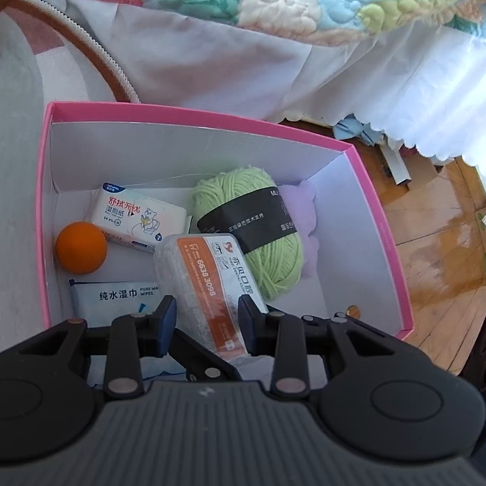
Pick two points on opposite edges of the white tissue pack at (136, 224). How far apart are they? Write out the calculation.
Physical span ≈ 4.5 cm
Edges: (130, 245), (146, 195)
Span in the image = √((146 - 130)² + (245 - 195)²) = 52 px
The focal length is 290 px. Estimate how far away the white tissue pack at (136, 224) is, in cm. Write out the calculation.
Depth = focal length · physical span / span in the image = 290 · 4.5 / 52 = 25.1 cm
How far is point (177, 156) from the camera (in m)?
0.222
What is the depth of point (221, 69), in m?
0.222
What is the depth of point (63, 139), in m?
0.165
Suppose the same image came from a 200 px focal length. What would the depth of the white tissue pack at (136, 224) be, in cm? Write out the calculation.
Depth = focal length · physical span / span in the image = 200 · 4.5 / 52 = 17.3 cm
